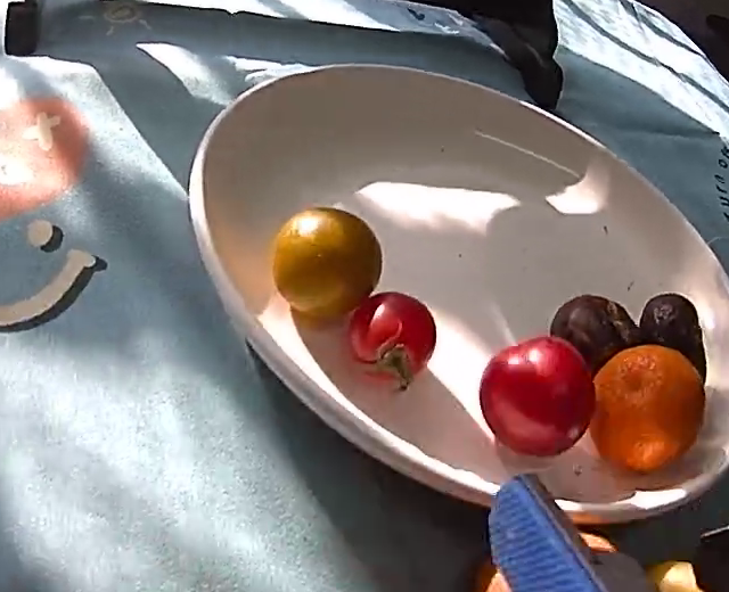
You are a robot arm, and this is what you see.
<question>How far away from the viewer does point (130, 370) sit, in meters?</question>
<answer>0.220</answer>
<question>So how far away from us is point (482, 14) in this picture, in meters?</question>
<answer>0.482</answer>
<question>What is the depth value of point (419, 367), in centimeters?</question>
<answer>23.1</answer>
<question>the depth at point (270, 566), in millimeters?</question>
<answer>190</answer>
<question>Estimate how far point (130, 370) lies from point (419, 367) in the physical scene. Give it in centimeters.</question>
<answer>9.5</answer>
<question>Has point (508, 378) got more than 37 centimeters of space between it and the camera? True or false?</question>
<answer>False</answer>
